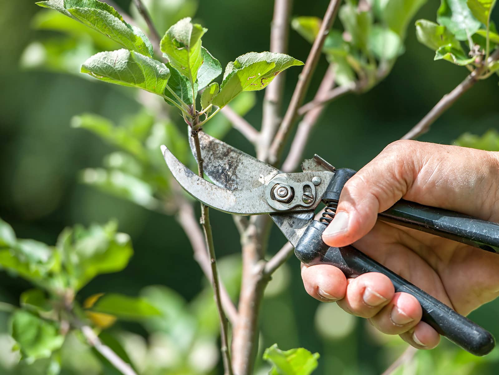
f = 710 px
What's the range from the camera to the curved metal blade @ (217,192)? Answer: around 38.6 centimetres
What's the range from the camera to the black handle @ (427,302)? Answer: around 38.1 centimetres
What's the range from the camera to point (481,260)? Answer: around 46.6 centimetres
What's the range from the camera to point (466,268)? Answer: around 46.7 centimetres
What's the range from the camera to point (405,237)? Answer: around 48.0 centimetres
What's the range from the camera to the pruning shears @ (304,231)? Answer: around 41.1 centimetres
